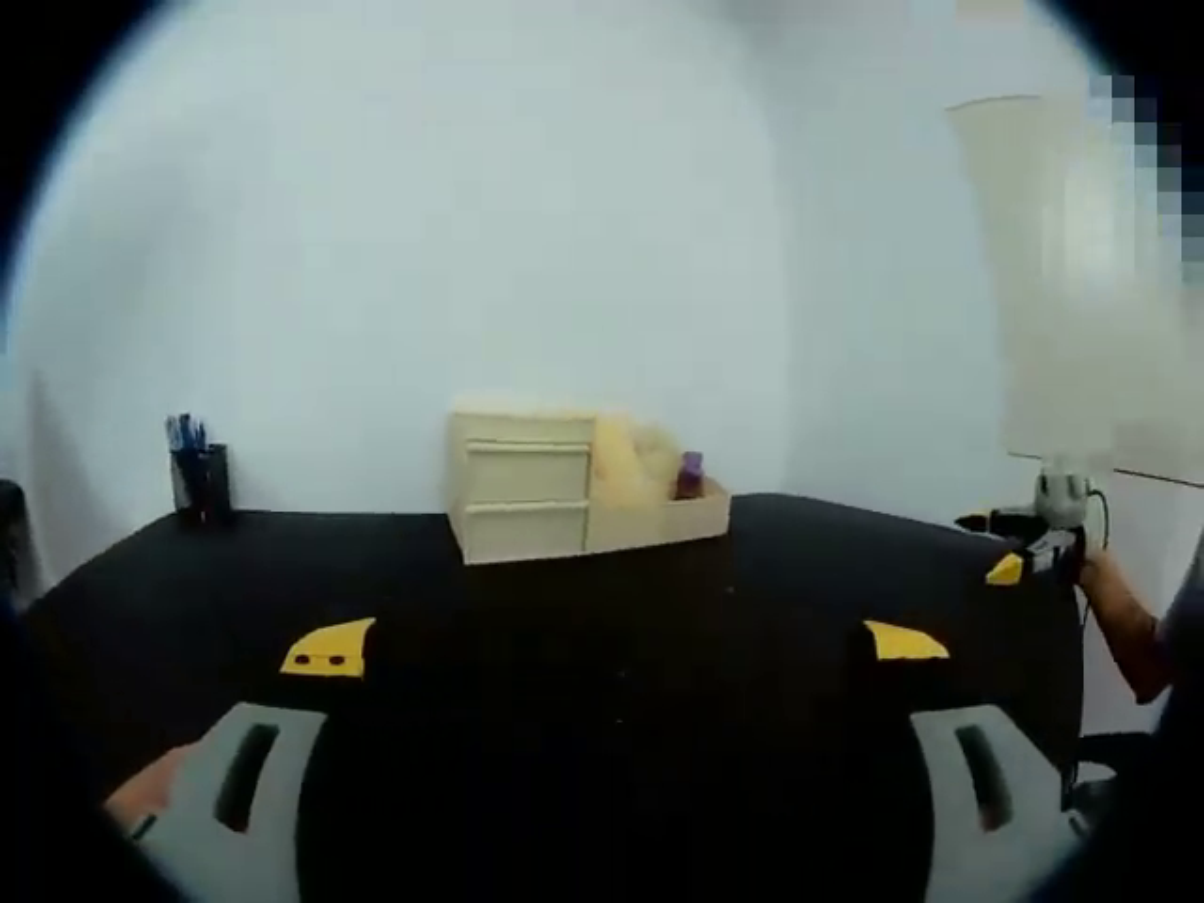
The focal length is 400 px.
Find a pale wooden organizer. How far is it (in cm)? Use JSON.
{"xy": [520, 506], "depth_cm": 38.0}
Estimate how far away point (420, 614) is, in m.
0.26
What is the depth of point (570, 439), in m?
0.40
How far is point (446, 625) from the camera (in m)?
0.25
